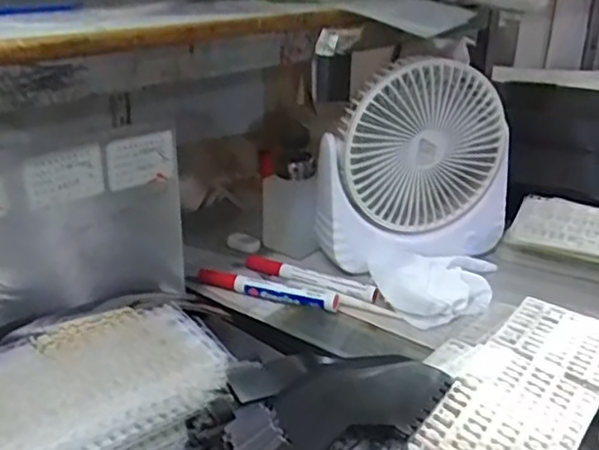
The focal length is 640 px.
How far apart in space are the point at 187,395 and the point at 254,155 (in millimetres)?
520

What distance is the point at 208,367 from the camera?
430mm

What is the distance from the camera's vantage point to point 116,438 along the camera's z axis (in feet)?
1.248

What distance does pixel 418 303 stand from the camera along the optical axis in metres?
0.557

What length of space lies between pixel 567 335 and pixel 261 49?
1.007 ft

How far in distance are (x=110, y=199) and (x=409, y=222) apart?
0.302 m

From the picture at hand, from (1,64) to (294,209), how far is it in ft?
1.265

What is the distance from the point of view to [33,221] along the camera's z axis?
465 millimetres

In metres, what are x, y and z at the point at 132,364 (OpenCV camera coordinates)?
(-0.109, 0.091, 0.421)

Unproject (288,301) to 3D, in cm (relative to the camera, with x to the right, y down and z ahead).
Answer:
(-1.0, 6.9, 57.7)

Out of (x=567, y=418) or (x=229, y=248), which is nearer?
(x=567, y=418)

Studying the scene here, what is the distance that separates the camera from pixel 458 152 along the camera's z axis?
24.67 inches

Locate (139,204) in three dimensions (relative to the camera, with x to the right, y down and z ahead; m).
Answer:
(-0.131, -0.017, 0.524)

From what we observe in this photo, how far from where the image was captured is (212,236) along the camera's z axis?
0.722 metres

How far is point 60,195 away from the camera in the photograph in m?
0.475

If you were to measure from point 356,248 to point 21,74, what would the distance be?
1.193 feet

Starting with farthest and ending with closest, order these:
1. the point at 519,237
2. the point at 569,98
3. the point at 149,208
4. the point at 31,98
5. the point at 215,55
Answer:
1. the point at 569,98
2. the point at 519,237
3. the point at 149,208
4. the point at 215,55
5. the point at 31,98

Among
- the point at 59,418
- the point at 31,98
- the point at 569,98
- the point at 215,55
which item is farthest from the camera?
the point at 569,98

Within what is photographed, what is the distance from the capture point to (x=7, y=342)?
429mm

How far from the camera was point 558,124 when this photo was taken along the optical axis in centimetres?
76.6

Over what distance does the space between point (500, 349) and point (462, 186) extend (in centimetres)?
23.1

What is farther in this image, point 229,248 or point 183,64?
point 229,248

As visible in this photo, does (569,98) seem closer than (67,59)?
No
